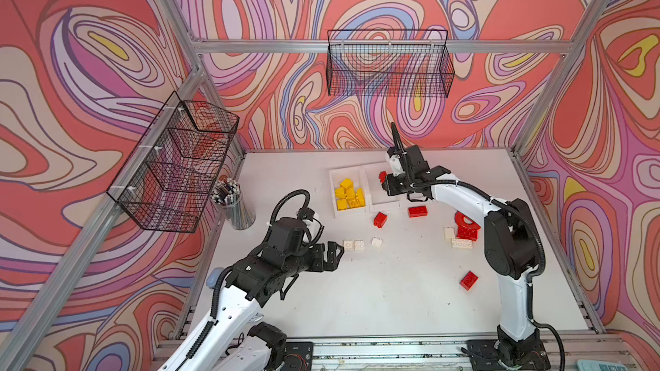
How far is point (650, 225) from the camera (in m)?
0.685
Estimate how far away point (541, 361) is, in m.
0.735
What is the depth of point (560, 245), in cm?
101.0
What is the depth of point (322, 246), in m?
0.664
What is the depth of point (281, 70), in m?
1.014
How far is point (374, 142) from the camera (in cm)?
127.2
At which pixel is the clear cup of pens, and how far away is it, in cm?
(226, 194), 88.5 cm
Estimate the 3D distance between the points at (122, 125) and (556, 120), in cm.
131.4
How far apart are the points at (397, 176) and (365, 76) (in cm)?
41.0
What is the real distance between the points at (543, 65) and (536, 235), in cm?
72.8
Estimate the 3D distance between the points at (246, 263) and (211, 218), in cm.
63.2
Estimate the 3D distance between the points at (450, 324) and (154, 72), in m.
1.077
